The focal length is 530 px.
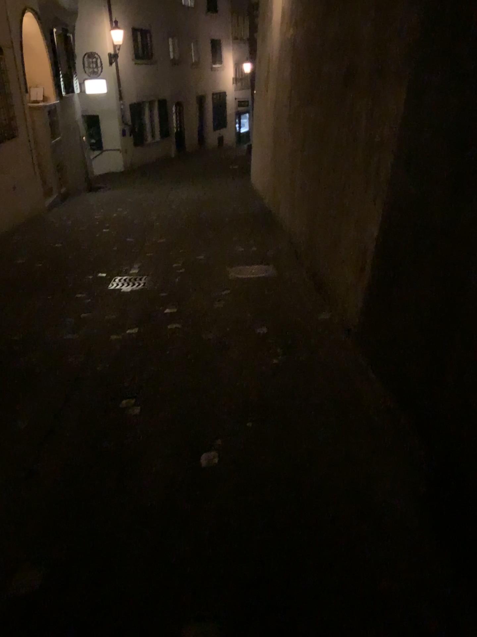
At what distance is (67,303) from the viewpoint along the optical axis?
15.1 feet

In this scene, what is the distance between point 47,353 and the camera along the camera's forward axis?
141 inches

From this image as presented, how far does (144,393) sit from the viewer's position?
117 inches

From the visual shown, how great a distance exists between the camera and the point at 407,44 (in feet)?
7.63

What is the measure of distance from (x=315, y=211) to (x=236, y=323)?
54.9 inches

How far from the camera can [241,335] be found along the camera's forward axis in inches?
147

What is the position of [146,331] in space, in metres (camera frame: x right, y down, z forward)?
(-0.68, 0.14, 3.93)

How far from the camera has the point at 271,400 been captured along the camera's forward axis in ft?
9.18

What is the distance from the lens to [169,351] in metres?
3.55

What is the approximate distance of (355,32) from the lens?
328 cm

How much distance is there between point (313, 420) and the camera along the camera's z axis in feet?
8.45

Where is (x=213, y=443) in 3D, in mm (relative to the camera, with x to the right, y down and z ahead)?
(-111, 609, 2441)

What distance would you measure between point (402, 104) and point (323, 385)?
4.84 feet

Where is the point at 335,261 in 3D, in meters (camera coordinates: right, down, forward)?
(0.73, -0.38, 3.94)
